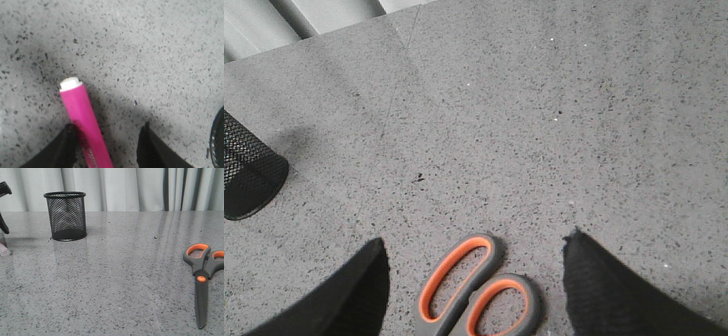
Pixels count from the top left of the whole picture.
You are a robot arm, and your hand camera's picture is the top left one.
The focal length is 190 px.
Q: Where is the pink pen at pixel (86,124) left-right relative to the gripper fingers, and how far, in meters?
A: About 0.013m to the left.
